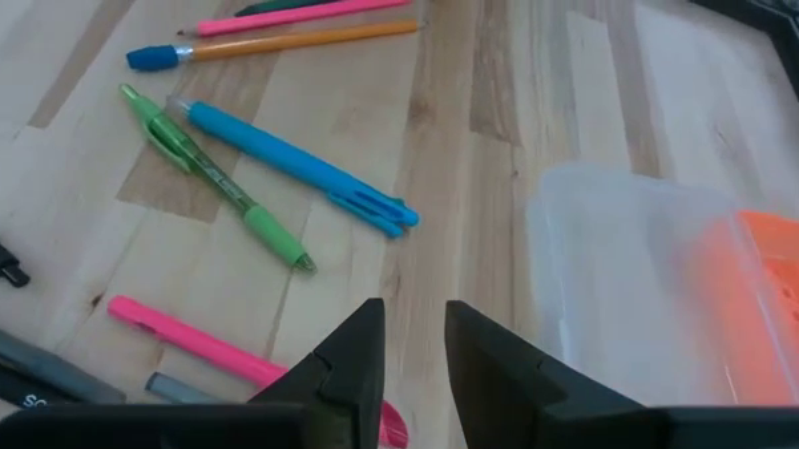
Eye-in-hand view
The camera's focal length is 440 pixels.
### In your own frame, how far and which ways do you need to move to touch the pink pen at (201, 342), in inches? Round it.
Left: 3 inches, down: 2 inches and forward: 2 inches.

